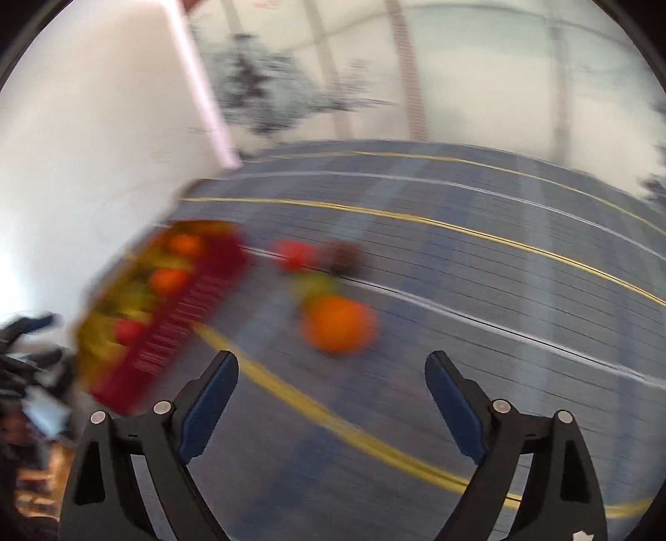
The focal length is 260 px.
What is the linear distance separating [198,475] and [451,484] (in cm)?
16.0

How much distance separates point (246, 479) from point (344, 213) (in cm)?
28.9

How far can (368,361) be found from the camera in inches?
6.51

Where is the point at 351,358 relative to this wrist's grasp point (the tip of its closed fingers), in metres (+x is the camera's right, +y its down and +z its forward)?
(0.012, 0.015, 0.040)

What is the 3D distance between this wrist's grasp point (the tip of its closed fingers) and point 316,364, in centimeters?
4.9

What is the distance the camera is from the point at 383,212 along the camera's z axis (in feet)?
0.954

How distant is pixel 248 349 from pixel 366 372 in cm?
9.6

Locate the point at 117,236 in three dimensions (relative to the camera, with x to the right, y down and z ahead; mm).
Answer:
(-1397, -303, 1210)

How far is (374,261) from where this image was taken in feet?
0.767

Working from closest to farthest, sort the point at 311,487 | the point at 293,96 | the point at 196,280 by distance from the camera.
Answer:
the point at 311,487
the point at 196,280
the point at 293,96

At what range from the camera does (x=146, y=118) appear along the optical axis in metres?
1.085

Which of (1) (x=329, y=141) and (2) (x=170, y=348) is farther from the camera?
(1) (x=329, y=141)

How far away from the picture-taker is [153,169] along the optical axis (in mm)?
1285

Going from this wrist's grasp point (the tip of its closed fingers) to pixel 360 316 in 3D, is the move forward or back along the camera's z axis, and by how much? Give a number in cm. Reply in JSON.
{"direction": "forward", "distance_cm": 3.4}

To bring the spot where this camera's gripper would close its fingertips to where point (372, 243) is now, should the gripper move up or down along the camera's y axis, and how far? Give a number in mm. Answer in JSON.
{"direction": "up", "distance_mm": 76}

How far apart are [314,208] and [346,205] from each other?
0.145 ft

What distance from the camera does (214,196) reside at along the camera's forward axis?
19.72 inches

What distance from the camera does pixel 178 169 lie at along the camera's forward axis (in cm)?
144.1

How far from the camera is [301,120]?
1166 mm

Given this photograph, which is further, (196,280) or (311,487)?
(196,280)

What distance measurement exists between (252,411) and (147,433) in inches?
4.44

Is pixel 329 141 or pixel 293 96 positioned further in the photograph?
pixel 293 96

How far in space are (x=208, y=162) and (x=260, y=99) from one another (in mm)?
696

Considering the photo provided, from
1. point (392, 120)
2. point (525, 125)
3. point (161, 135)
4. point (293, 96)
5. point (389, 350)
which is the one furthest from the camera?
point (161, 135)

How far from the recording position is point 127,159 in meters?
1.102

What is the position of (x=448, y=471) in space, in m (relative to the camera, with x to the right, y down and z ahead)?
(0.064, 0.104, 0.101)

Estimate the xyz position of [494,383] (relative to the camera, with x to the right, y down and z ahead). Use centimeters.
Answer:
(10.3, 6.4, 12.9)
